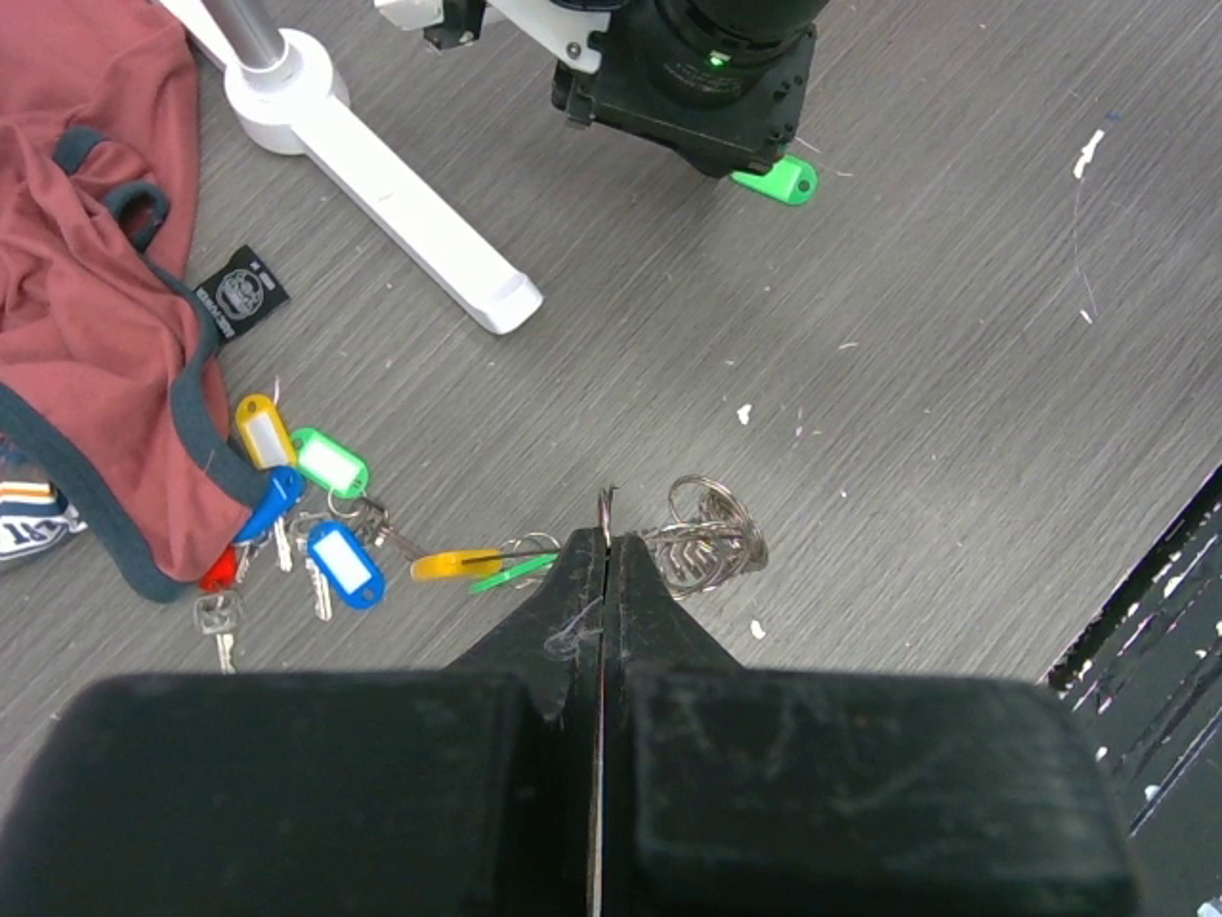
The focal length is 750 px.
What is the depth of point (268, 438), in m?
0.38
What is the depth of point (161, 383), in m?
0.35
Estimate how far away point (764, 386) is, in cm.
38.0
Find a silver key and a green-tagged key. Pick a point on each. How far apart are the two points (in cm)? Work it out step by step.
Silver key: pixel (218, 610), depth ≈ 36.6 cm
Green-tagged key: pixel (325, 459), depth ≈ 37.4 cm
Offset in the image plane ≈ 9.0 cm
Depth offset = 37.4 − 36.6 = 0.8 cm
Total distance = √(offset in the image plane² + depth offset²) = √(9.0² + 0.8²) = 9.0 cm
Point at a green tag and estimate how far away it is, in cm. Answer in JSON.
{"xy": [791, 182], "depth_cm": 39.2}
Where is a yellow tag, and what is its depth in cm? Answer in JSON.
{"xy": [260, 428], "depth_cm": 37.7}
